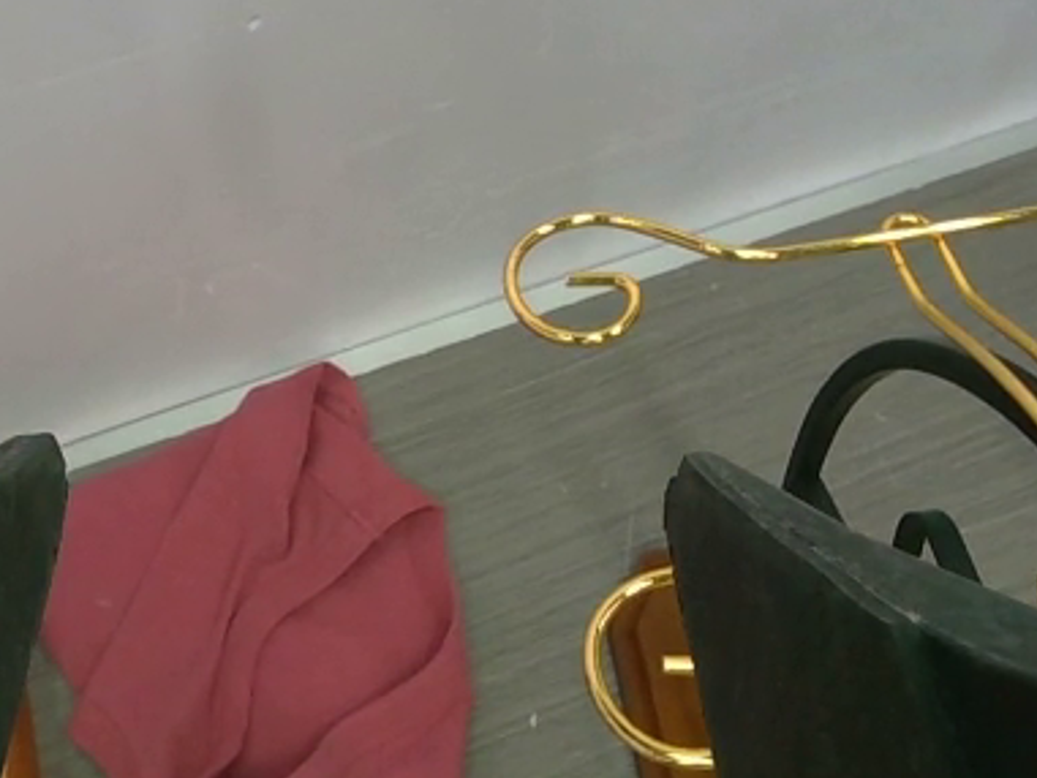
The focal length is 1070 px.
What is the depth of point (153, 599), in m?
0.52
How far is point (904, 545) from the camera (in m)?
0.34
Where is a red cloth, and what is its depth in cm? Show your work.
Pixel: (254, 621)
Edges: (96, 759), (464, 650)
Span in pixels = √((464 − 96)² + (759 − 650)²) = 384 px
Actual span ≈ 17.7 cm
Depth = focal length × actual span ÷ span in pixels = 1070 × 17.7 ÷ 384 = 49.3 cm
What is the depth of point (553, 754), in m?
0.49
